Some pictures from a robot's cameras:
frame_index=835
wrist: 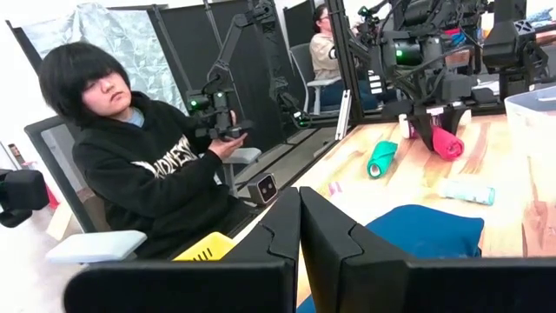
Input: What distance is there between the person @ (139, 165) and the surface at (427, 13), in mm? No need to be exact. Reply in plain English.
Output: Looks like 717 mm.
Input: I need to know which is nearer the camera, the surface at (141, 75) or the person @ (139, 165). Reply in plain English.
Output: The person @ (139, 165) is in front.
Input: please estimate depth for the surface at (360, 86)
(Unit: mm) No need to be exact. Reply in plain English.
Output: I'd say 816 mm.
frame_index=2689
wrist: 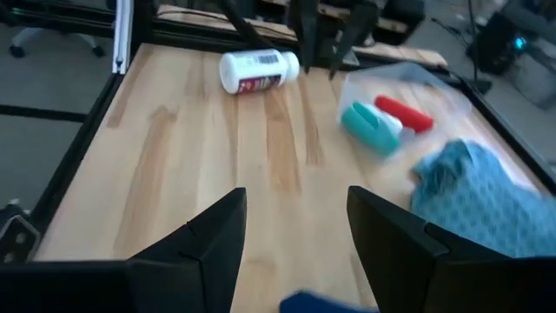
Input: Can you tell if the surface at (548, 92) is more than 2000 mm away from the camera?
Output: Yes.
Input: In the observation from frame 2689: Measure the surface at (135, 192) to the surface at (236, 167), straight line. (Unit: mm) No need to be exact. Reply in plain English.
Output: About 128 mm, straight-line.
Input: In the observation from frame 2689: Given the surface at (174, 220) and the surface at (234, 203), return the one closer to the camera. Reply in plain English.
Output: The surface at (234, 203), I think.
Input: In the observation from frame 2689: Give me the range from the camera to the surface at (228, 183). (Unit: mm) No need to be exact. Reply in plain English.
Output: 364 mm, roughly.
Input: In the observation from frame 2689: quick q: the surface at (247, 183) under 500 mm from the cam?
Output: Yes.
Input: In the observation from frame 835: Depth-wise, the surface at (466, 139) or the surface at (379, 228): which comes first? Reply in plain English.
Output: The closer one is the surface at (379, 228).
